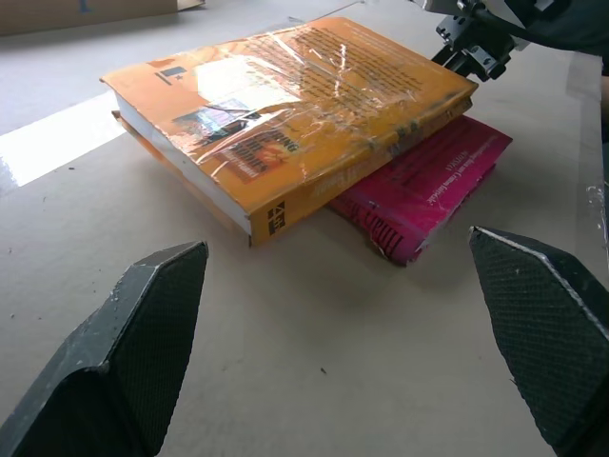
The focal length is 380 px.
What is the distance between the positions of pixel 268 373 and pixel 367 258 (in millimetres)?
89

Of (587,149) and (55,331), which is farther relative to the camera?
(587,149)

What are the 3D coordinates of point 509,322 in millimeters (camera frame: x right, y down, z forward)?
(45, 20, 82)

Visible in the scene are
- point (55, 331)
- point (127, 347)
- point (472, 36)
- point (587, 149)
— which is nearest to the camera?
point (127, 347)

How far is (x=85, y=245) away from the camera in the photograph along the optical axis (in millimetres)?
196

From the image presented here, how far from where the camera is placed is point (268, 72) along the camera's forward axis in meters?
0.253

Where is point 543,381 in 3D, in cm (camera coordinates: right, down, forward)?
(4.6, 2.9, 7.1)

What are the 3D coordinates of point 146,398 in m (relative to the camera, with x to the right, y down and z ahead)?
(-0.028, 0.030, 0.065)

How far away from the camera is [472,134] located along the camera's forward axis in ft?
0.947

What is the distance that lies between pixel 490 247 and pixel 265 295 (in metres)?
0.119

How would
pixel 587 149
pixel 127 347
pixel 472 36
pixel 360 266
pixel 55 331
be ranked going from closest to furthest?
pixel 127 347
pixel 55 331
pixel 360 266
pixel 472 36
pixel 587 149

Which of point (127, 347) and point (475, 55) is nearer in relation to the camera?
point (127, 347)

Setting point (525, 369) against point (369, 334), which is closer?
point (525, 369)

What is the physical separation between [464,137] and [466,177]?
5.2 cm

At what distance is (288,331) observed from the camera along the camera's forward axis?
0.574 ft

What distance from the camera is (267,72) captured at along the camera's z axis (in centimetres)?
25.3

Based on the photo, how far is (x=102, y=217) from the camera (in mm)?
211

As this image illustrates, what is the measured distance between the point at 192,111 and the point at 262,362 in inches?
5.67

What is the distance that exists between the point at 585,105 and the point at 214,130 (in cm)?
45.4

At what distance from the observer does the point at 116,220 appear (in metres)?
0.210

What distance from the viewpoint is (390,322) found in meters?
0.187

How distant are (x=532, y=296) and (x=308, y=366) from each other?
0.111 m

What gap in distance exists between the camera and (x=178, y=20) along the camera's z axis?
423mm
